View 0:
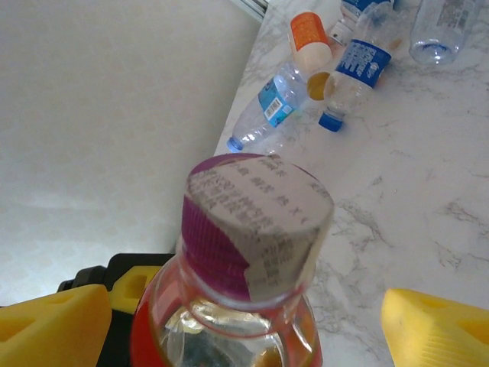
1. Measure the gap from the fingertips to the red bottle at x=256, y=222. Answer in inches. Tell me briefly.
The gap is 1.9 in.
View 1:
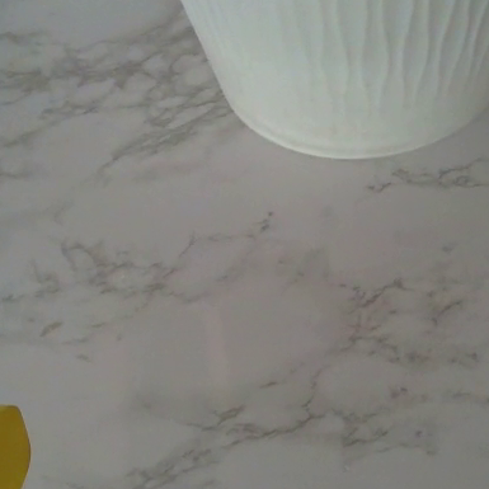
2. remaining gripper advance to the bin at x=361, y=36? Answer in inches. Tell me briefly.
7.4 in forward.
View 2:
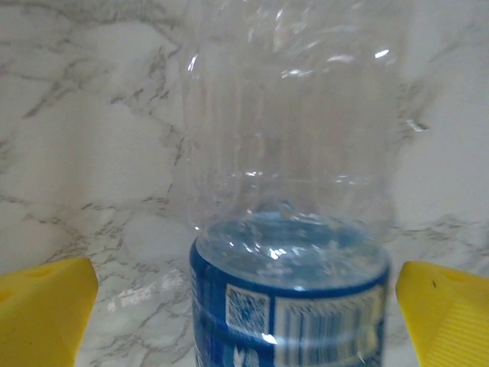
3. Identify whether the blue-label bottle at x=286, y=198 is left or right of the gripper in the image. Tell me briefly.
Right, as far as I can tell.
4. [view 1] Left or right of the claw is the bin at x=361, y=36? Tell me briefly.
Right, no doubt.
